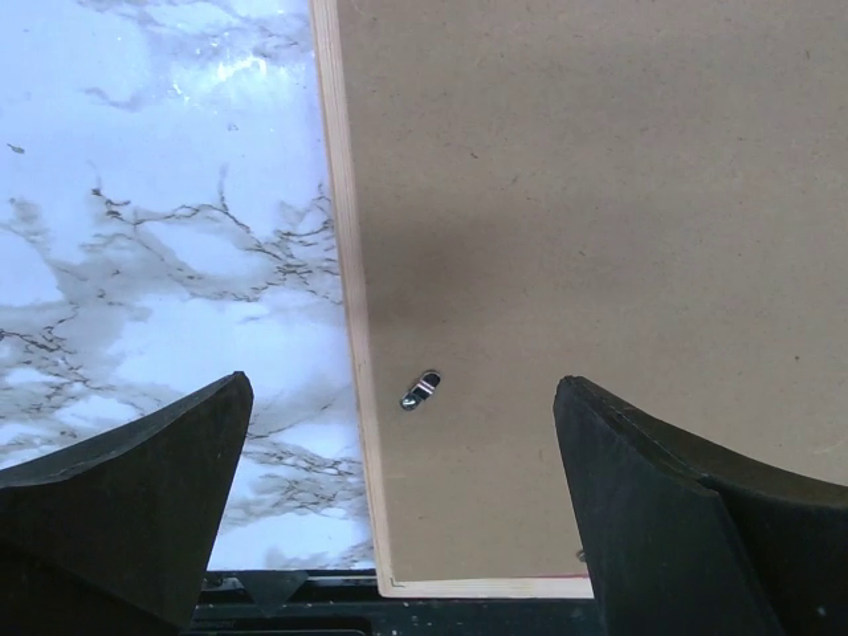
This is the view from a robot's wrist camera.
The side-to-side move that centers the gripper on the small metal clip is 0.6 centimeters to the right.
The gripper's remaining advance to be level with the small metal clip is 5.3 centimeters.
